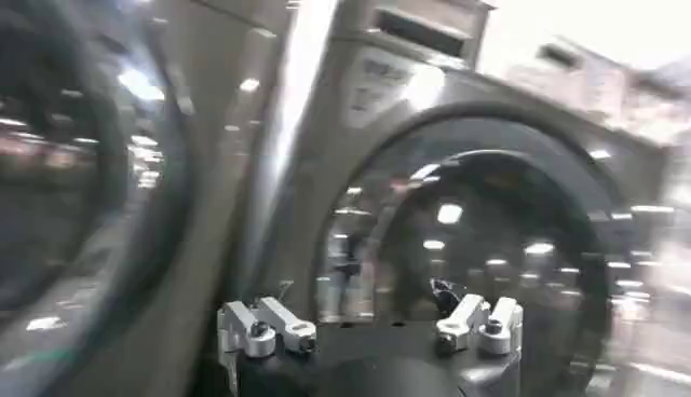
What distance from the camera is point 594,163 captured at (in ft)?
1.991

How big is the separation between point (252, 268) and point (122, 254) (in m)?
0.165

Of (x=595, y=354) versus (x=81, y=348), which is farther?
(x=595, y=354)

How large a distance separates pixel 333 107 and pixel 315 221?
16.8 cm

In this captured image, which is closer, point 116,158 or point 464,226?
point 116,158

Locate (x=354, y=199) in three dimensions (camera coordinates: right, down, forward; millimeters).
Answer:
(7, -9, 524)

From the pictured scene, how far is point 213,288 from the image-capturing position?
0.536 metres

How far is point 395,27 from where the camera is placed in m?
0.536

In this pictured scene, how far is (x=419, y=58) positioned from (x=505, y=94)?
0.153 metres

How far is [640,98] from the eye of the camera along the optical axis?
0.621 metres

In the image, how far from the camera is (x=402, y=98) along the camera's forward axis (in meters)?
0.537

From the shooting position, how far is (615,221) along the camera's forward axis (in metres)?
0.615

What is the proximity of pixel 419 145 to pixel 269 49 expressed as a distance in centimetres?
26.4

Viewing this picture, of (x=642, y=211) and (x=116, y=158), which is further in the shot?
(x=642, y=211)

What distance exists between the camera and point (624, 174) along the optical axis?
2.044 feet

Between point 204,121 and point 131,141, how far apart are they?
0.316 ft

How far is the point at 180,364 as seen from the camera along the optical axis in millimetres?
525

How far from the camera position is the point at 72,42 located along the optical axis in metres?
0.449

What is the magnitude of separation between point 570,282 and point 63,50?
0.850 metres

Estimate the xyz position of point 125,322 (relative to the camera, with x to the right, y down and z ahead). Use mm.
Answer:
(-308, 160, 487)

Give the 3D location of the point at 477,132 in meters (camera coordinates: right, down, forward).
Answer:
(0.202, -0.116, 0.563)
